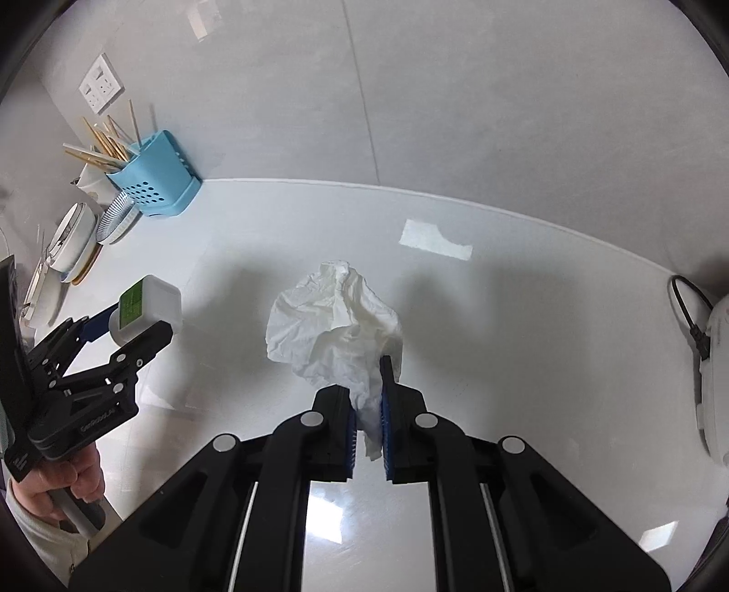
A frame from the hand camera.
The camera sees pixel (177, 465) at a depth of 20.3 cm.
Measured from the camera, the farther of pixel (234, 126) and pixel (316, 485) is pixel (234, 126).
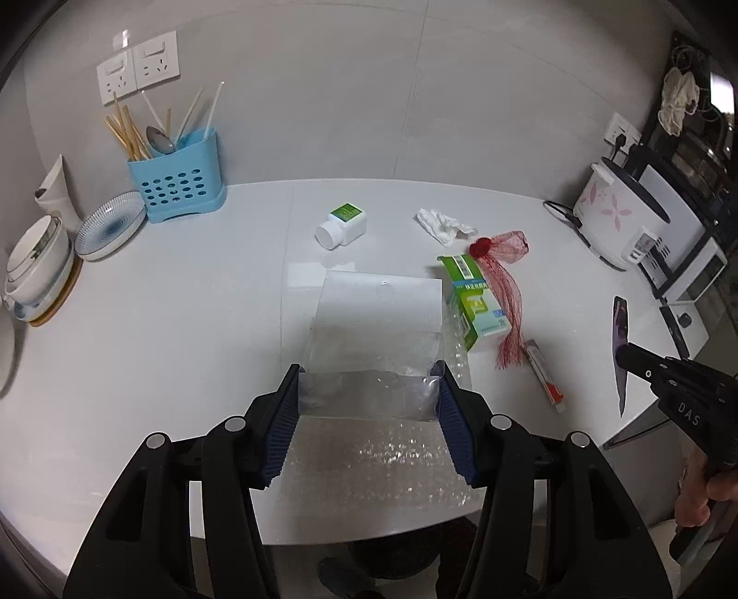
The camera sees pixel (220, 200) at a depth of 42.5 cm.
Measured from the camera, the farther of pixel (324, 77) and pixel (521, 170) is pixel (521, 170).
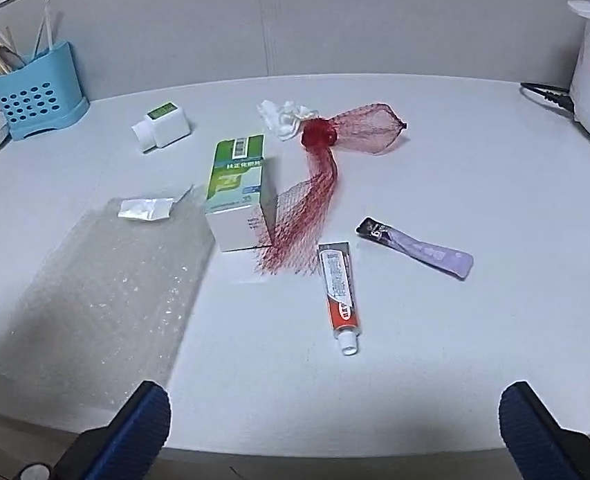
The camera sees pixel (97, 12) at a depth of 56.4 cm.
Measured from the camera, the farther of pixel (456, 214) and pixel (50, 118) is pixel (50, 118).
